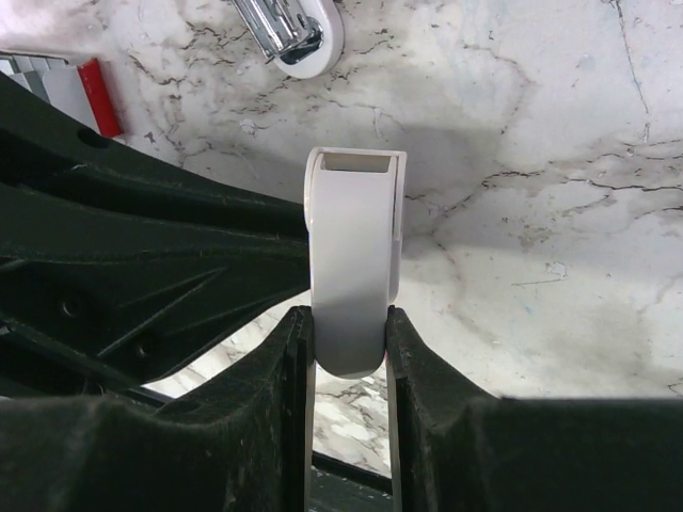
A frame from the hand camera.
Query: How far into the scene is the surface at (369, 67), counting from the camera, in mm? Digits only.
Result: 152
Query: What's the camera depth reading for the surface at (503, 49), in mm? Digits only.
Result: 130
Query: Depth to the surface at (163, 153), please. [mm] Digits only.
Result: 225
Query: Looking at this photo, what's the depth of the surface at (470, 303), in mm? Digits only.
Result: 181
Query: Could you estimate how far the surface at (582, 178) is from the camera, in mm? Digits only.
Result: 136
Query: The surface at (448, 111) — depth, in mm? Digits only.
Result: 146
